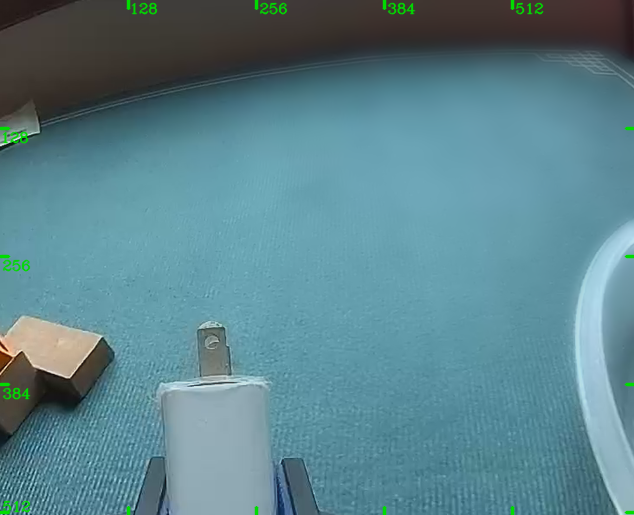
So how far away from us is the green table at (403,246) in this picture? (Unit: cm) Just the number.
27.2
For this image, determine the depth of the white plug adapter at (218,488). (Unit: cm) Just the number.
9.3
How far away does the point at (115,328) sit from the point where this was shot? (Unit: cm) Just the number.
25.0
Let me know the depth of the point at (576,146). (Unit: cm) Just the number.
33.9
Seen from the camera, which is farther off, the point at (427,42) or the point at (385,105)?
point at (427,42)
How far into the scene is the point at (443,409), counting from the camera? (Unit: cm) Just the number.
19.2
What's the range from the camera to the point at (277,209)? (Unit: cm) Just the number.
31.4
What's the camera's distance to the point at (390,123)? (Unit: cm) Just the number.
39.0
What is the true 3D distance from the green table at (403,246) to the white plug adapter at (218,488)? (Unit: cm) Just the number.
19.6
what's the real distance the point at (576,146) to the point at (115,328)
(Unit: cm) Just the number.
31.8
